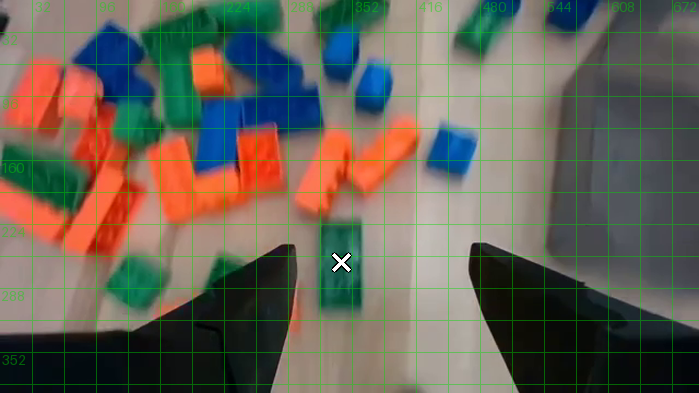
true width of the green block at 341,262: 31 millimeters
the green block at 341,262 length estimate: 64 millimeters
